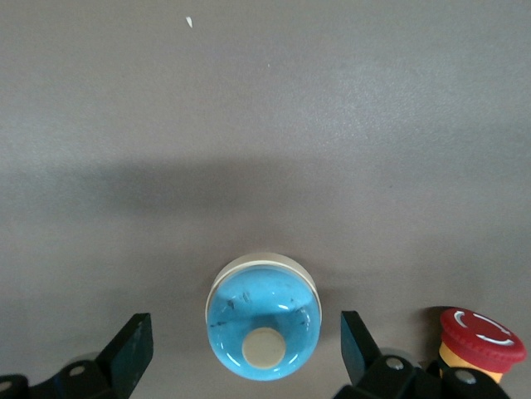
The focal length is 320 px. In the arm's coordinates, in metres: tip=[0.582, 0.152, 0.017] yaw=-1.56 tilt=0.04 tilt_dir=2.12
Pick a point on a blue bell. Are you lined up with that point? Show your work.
Blue bell: at (264, 316)
Spot straight below the gripper: (246, 317)
Error right in the picture ≈ 0.010 m
Error up in the picture ≈ 0.008 m
Picture right, in the arm's axes = (cos(yaw), sin(yaw)) = (cos(-1.56), sin(-1.56)) = (0.011, -1.000)
Picture up, in the arm's axes = (-sin(yaw), cos(yaw)) = (1.000, 0.011)
Move = error right * picture right + error up * picture up = 0.010 * (0.011, -1.000) + 0.008 * (1.000, 0.011) = (0.008, -0.010) m
Target = tip + move = (0.582, 0.152) + (0.008, -0.010) = (0.590, 0.142) m
Length of the move = sqrt(0.008^2 + (-0.010)^2) = 0.013 m
Lined up (within 0.02 m)? 0.013 < 0.02, so yes
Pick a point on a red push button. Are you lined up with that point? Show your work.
Red push button: at (481, 333)
Spot straight below the gripper: (246, 317)
Error right in the picture ≈ 0.119 m
Error up in the picture ≈ -0.009 m
Picture right, in the arm's axes = (cos(yaw), sin(yaw)) = (cos(-1.56), sin(-1.56)) = (0.011, -1.000)
Picture up, in the arm's axes = (-sin(yaw), cos(yaw)) = (1.000, 0.011)
Move = error right * picture right + error up * picture up = 0.119 * (0.011, -1.000) + (-0.009) * (1.000, 0.011) = (-0.008, -0.119) m
Target = tip + move = (0.582, 0.152) + (-0.008, -0.119) = (0.574, 0.033) m
Length of the move = sqrt((-0.008)^2 + (-0.119)^2) = 0.119 m
Lined up (within 0.02 m)? 0.119 >= 0.02, so no
